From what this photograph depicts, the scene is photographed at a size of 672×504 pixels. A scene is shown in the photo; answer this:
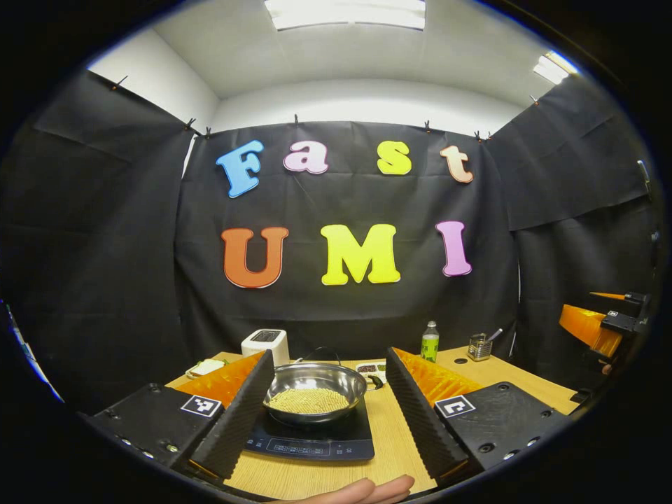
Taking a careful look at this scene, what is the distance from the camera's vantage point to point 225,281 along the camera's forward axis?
0.913 metres

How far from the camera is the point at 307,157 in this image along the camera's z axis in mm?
1050

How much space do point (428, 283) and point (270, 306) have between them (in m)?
0.698

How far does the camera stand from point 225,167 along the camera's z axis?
1.038 metres

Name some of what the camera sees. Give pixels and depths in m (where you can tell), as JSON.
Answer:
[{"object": "silver steel pot", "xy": [315, 391], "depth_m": 0.472}, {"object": "black induction cooktop", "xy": [317, 439]}]

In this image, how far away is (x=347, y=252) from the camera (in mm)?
982

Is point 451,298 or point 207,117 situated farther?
point 207,117

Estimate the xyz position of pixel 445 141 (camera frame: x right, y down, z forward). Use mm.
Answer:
(625, -724, 1023)

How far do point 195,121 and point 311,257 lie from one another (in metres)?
1.426

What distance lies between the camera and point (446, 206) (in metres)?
0.967

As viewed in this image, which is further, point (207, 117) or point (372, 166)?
point (207, 117)

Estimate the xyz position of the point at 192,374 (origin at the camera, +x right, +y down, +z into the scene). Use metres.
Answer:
(-0.447, 0.429, 0.484)

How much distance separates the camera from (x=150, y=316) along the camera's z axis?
0.672 m

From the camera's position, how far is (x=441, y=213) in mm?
968

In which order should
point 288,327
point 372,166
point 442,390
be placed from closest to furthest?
1. point 442,390
2. point 288,327
3. point 372,166

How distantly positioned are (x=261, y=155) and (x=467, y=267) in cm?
121.3

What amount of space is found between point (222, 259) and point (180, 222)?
335 mm

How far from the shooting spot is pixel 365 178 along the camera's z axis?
1.034m
